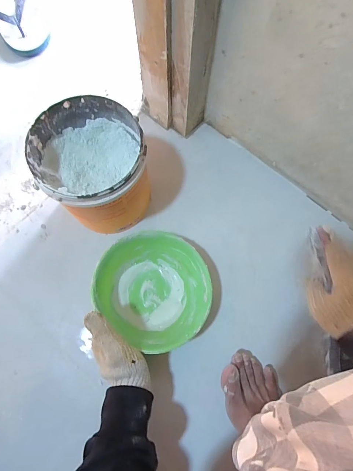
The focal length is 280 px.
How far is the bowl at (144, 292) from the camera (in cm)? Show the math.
Edge pixels: (151, 230), (151, 355)
Actual span: about 18.7 cm
Span in pixels = 355 - 230 = 125 px
Depth = focal length * actual span / span in pixels = 280 * 18.7 / 125 = 41.9 cm
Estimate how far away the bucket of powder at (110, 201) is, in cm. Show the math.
Edge pixels: (91, 95), (91, 230)
Actual span: about 21.1 cm
Span in pixels = 230 - 95 = 135 px
Depth = focal length * actual span / span in pixels = 280 * 21.1 / 135 = 43.8 cm
